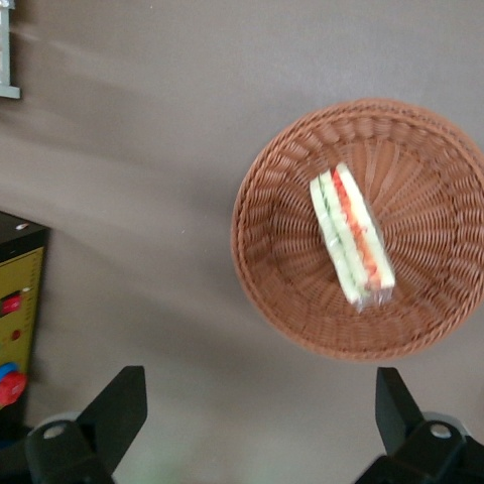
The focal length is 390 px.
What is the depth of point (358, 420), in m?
0.554
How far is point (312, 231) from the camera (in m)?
0.468
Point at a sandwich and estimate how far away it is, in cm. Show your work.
Pixel: (351, 242)
Edges: (325, 246), (376, 226)
Size in pixels = √((376 − 325)² + (246 − 226)²) = 55 px
Physical size ≈ 5.3 cm
Distance = focal length × physical size / size in pixels = 390 × 5.3 / 55 = 37.6 cm
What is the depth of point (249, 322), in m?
0.525
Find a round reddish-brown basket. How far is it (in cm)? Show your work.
Pixel: (270, 292)
Edges: (369, 99), (369, 359)
Size in pixels = 359 − 99 = 260 px
Physical size ≈ 29.0 cm
Distance = focal length × physical size / size in pixels = 390 × 29.0 / 260 = 43.5 cm
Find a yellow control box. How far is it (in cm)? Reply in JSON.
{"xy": [3, 354], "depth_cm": 49.0}
